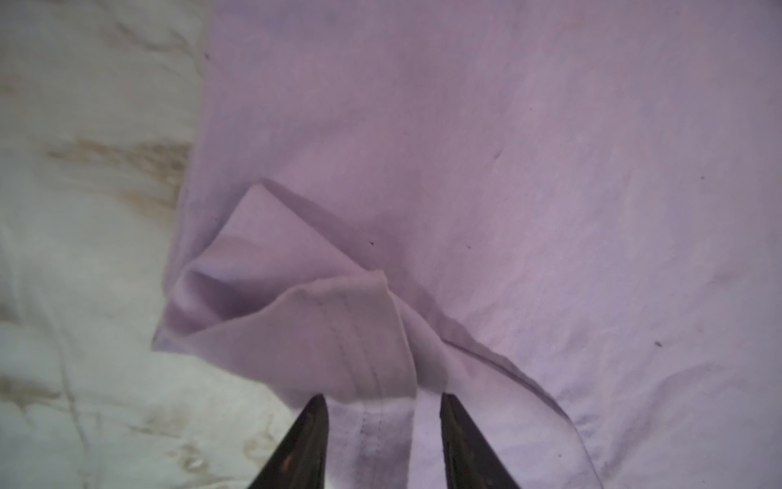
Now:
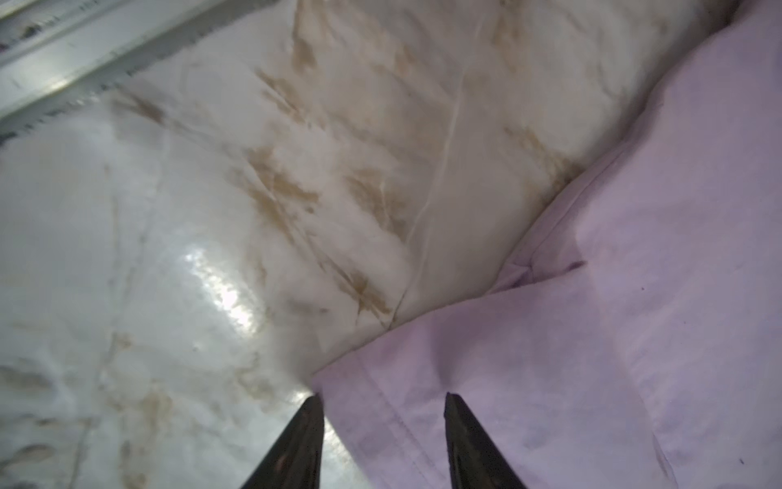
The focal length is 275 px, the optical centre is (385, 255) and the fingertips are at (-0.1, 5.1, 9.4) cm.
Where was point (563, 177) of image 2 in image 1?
[168, 166]
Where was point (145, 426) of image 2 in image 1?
out of view
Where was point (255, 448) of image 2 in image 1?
out of view
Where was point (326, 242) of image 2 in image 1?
out of view
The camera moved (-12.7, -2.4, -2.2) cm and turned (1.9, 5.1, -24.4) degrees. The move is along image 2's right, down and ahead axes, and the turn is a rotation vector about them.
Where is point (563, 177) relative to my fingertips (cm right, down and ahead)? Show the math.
In image 1: (168, 166)
Lens distortion: small
Corrected for the turn = (168, 166) rotated by (-1.9, -5.1, 24.4) degrees = (189, 79)
Parallax in x = 189 - 563 = -374 px
Pixels from centre = 189 - 385 = -196 px
Depth = (focal length * move right - pixels from centre * move ahead) / parallax = (275 * (-12.7) - (-196) * (-2.2)) / (-374) = (-3492.5 - 431.2) / (-374) = -3923.7 / (-374) = 10.5 cm
Right of the camera: about 6.8 cm
Down from the camera: about -2.8 cm
Offset = (right, down, depth) - fingertips = (6.8, -2.8, 10.5) - (-0.1, 5.1, 9.4) = (6.9, -7.9, 1.1) cm
Would the fingertips close on that exact spot? no
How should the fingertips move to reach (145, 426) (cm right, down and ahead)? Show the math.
In image 1: out of view, so can't triangulate
Depth: about 9.3 cm
Right of the camera: about -8.2 cm
Down from the camera: about 5.4 cm
Offset = (right, down, depth) - fingertips = (-8.2, 5.4, 9.3) - (-0.1, 5.1, 9.4) = (-8.1, 0.3, -0.1) cm
Would the fingertips close on that exact spot? no
